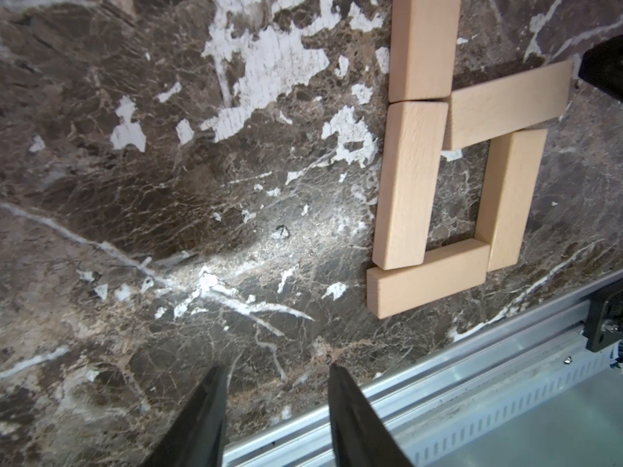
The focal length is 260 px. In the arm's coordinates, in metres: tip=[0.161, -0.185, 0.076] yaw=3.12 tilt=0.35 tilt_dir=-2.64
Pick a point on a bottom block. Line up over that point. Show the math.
Bottom block: at (451, 271)
Going straight down, the gripper lands at: (245, 291)
Offset right in the picture ≈ 0.140 m
Offset up in the picture ≈ -0.001 m
Picture right, in the arm's axes = (cos(yaw), sin(yaw)) = (cos(3.12), sin(3.12)) = (-1.000, 0.022)
Picture up, in the arm's axes = (-sin(yaw), cos(yaw)) = (-0.022, -1.000)
Move = offset right × picture right + offset up × picture up = 0.140 × (-1.000, 0.022) + (-0.001) × (-0.022, -1.000) = (-0.140, 0.004) m
New position = tip + move = (0.161, -0.185) + (-0.140, 0.004) = (0.021, -0.181) m
Length of the move = √((-0.140)² + 0.004²) = 0.140 m
Lined up already (within 0.02 m)? 0.140 ≥ 0.02, so no
